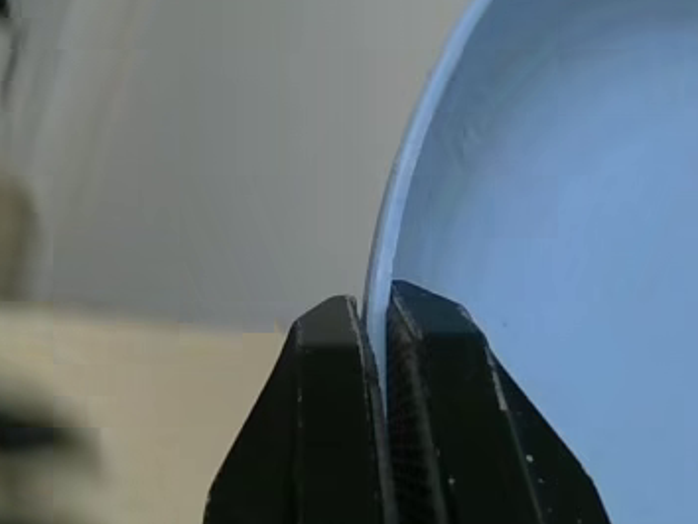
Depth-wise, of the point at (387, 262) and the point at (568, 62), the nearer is the point at (387, 262).
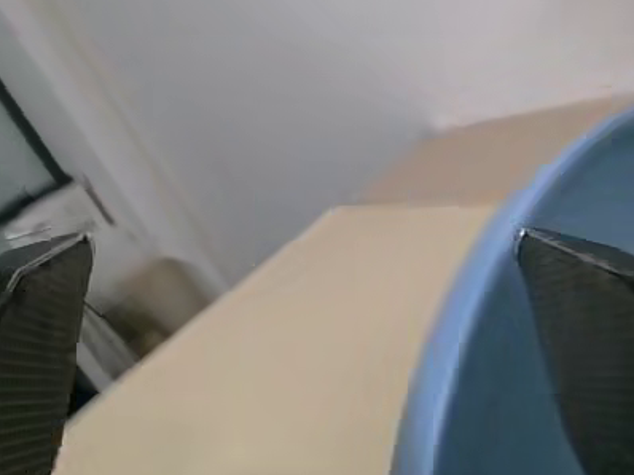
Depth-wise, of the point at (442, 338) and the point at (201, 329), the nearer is the point at (442, 338).
